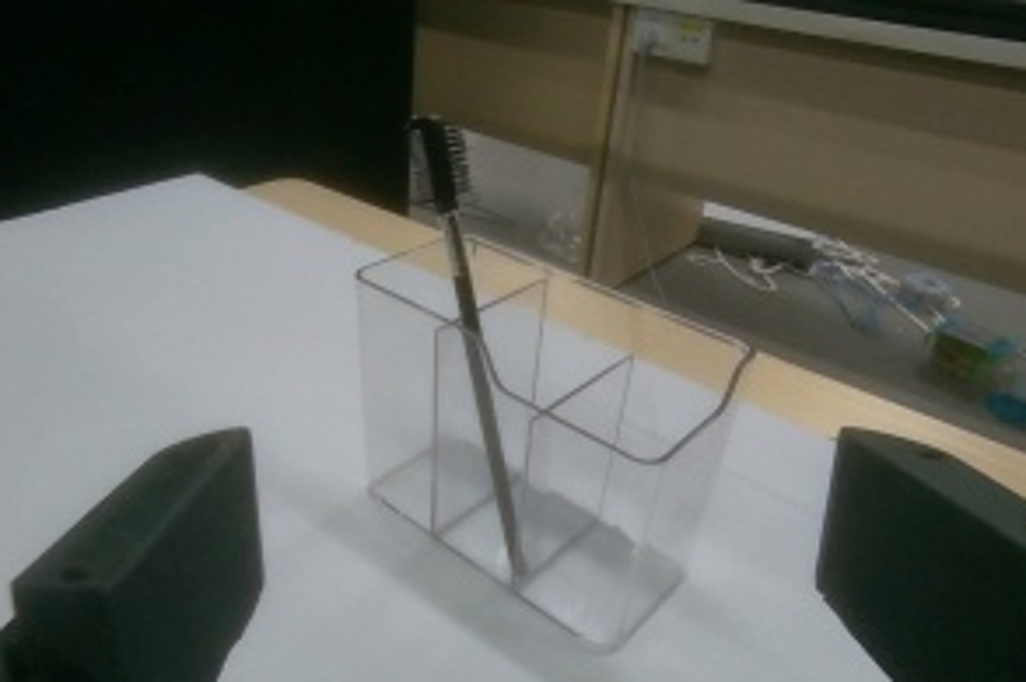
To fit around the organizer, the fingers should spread 135 millimeters.
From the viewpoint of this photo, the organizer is 271 millimeters away.
